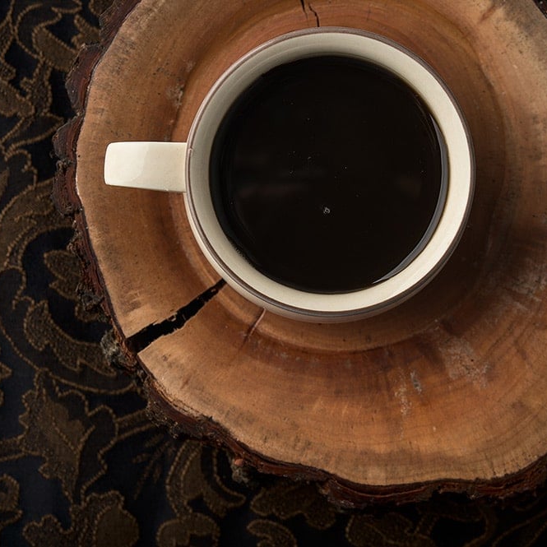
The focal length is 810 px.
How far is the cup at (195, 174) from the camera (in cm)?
27.8
